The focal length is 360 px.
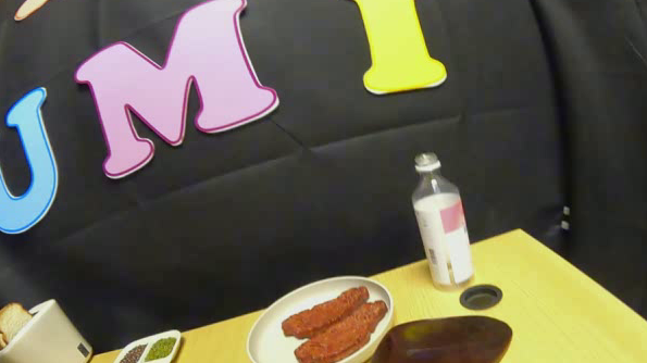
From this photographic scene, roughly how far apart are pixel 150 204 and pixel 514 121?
0.749 m

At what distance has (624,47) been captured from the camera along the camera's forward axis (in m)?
0.437

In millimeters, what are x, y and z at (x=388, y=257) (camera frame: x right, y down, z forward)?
(129, 169, 665)

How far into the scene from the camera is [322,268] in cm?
65.5

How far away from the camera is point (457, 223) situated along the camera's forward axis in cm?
40.6

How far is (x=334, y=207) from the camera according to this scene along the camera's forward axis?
2.106 ft

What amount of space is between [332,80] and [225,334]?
51.7 cm

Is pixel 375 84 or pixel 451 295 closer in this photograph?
pixel 451 295

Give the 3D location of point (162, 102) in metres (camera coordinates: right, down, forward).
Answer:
(-0.298, -0.181, 0.586)

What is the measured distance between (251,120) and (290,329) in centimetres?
40.2

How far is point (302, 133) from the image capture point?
0.619 meters

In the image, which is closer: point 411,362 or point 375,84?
point 411,362

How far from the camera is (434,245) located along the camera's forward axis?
0.416 metres

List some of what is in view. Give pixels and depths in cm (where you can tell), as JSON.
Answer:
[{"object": "bottle", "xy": [443, 227], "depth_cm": 40.6}, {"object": "toaster", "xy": [44, 352]}]

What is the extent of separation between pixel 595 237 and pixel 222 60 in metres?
0.896

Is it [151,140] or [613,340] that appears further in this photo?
[151,140]

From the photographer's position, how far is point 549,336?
10.44 inches

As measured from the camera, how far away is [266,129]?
2.010 feet
